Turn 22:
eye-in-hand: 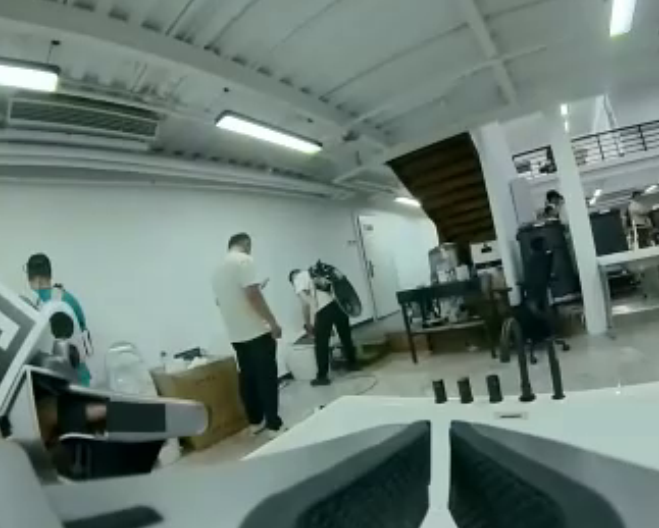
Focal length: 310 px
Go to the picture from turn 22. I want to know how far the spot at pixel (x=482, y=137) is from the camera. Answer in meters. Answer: 3.43 metres
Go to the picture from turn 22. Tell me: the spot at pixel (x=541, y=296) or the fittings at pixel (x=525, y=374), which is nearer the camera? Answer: the fittings at pixel (x=525, y=374)
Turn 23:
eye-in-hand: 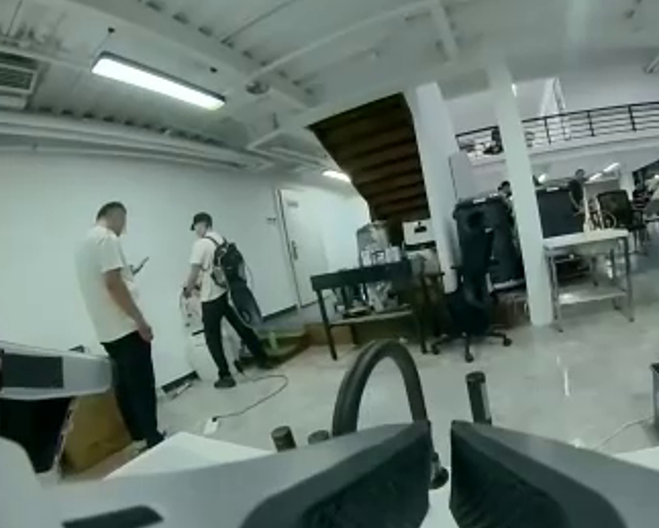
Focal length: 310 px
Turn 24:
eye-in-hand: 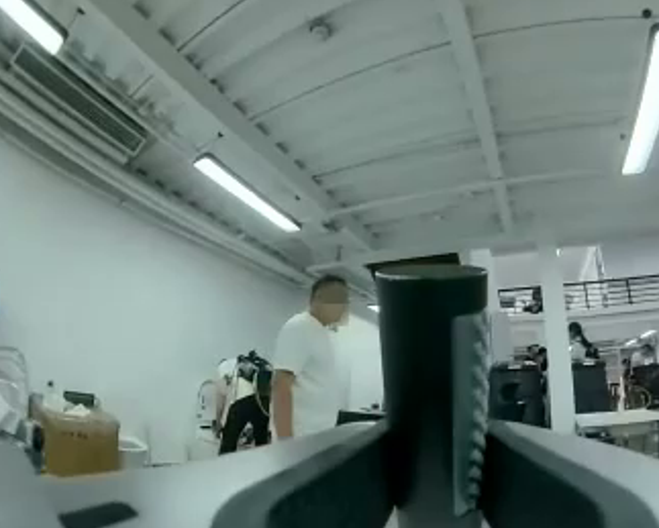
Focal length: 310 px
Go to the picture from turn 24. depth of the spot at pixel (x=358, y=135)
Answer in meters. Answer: 2.37 metres
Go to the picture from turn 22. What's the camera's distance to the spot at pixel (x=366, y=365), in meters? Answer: 3.85 metres
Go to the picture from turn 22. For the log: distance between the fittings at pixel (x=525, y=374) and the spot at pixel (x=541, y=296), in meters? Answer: 1.98 metres
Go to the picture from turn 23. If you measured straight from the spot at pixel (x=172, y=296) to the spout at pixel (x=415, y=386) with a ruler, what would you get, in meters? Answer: 3.80 metres
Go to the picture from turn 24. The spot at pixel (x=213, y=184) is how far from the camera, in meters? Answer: 3.39 metres
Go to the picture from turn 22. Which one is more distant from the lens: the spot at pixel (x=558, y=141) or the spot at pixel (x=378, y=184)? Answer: the spot at pixel (x=378, y=184)
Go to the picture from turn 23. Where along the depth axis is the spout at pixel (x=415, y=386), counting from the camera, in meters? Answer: 0.41 metres
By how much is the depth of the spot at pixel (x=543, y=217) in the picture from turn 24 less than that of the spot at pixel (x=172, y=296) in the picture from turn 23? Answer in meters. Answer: 0.92 metres
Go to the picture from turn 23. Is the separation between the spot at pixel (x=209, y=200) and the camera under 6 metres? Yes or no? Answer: yes
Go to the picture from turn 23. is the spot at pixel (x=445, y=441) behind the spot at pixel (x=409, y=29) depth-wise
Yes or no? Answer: no
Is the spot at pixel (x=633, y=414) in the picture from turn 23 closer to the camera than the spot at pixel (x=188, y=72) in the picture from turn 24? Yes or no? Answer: yes
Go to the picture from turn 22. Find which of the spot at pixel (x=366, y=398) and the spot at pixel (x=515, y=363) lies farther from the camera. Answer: the spot at pixel (x=515, y=363)
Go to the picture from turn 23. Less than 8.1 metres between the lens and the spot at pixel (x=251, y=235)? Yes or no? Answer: yes
